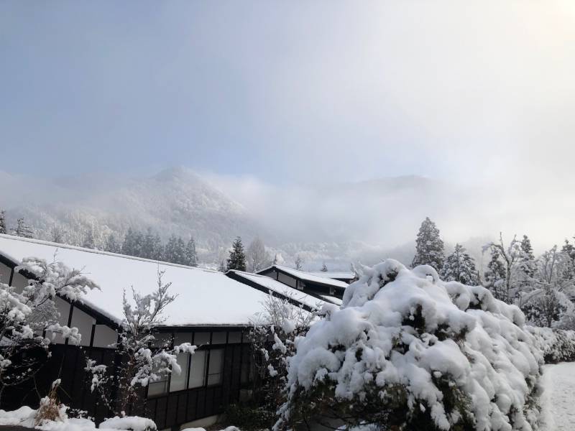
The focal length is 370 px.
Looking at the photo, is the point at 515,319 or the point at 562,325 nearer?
the point at 515,319

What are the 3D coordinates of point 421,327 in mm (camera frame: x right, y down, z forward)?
(1488, 1240, 4102)

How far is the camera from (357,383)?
370 cm

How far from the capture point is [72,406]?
879cm

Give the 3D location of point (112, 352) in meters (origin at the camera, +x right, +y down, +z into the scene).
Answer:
(-4.25, 3.32, 8.97)

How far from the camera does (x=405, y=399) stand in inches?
141

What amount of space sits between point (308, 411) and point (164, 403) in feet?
24.9

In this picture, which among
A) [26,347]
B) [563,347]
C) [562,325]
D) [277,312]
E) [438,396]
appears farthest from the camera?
[562,325]

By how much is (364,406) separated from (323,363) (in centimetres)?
57

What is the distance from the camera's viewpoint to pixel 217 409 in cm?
1163

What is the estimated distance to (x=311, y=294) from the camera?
21703 mm

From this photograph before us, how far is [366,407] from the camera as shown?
380 cm

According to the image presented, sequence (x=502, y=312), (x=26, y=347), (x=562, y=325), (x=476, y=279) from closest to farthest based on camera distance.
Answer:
1. (x=502, y=312)
2. (x=26, y=347)
3. (x=562, y=325)
4. (x=476, y=279)

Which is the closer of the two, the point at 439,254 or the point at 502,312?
the point at 502,312

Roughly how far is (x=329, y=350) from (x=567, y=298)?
950 inches

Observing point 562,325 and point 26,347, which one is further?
point 562,325

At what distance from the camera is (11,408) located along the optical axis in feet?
30.3

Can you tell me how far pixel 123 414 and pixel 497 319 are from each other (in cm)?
710

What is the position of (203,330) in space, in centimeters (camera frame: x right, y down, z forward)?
(-239, 327, 1048)

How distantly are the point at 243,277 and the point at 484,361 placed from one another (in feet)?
50.8

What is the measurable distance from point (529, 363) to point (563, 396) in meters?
7.04

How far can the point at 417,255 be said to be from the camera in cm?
4947

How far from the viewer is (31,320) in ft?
29.5
